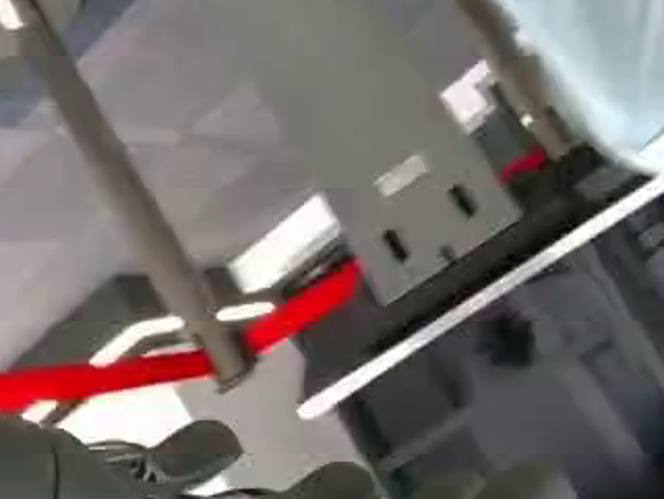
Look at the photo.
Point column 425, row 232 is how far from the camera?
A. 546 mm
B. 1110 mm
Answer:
B
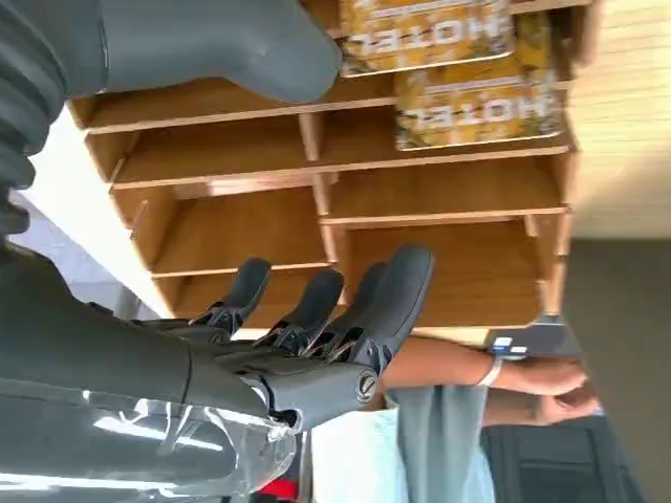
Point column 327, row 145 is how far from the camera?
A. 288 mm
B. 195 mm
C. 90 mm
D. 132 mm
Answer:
B
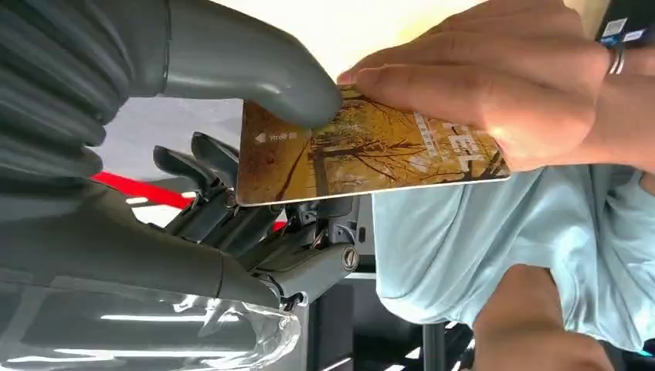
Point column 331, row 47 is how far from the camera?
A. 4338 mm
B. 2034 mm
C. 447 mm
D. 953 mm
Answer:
C
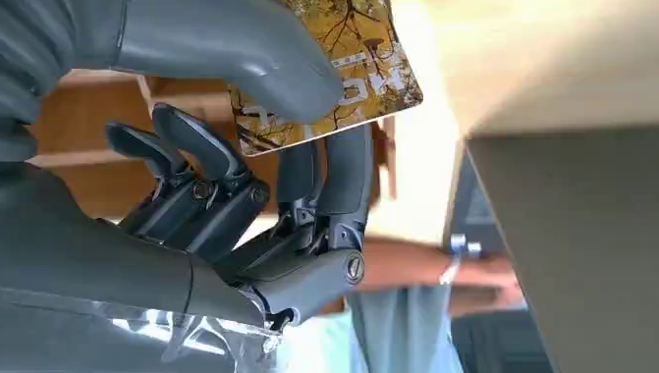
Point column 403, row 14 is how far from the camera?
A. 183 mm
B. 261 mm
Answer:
B
